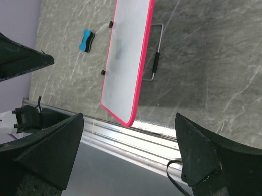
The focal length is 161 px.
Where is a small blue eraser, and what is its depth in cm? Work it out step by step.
Pixel: (86, 41)
Edge pixels: (83, 51), (90, 30)
Size in pixels = √((90 − 83)² + (51 − 30)²) = 22 px
Actual size ≈ 7.3 cm
Distance from the camera = focal length × actual size / size in pixels = 161 × 7.3 / 22 = 53.4 cm
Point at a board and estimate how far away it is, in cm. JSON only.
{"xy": [127, 57], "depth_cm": 28.7}
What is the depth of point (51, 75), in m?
0.68
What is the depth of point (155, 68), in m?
0.41
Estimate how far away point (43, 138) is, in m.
0.09
